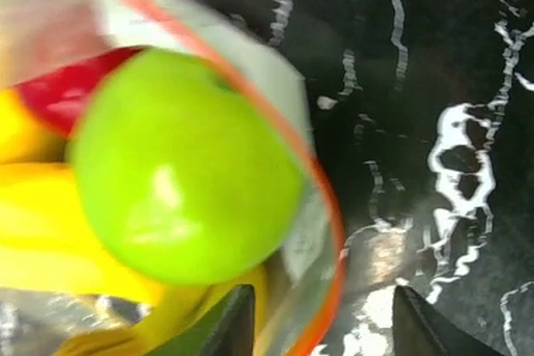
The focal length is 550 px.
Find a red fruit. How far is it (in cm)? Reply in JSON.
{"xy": [56, 96], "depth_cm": 21.5}
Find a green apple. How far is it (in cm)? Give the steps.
Position in the image: (190, 186)
Endpoints: (102, 82), (254, 267)
Apparent size = sqrt((254 - 102)^2 + (267 - 82)^2) = 239 px
Real size: about 7.9 cm
Depth = focal length * real size / apparent size = 550 * 7.9 / 239 = 18.2 cm
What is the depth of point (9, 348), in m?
0.370
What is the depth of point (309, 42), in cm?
23.4
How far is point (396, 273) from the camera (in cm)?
23.7
